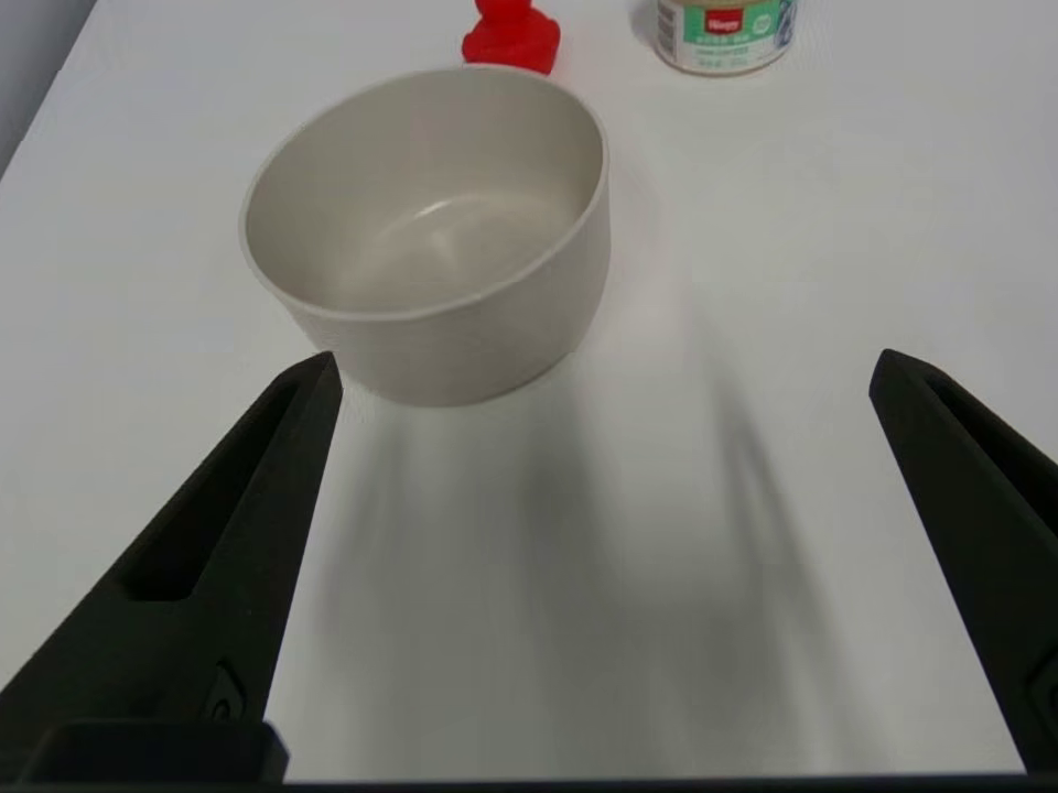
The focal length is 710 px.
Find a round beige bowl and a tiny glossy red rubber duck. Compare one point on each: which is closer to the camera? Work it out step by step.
Round beige bowl: pixel (425, 210), depth ~ 27.6 cm
Tiny glossy red rubber duck: pixel (514, 40), depth ~ 31.1 cm
Compare the depths: 27.6 < 31.1
Answer: round beige bowl
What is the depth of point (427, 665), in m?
0.187
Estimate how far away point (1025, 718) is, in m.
0.082
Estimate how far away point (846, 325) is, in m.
0.228
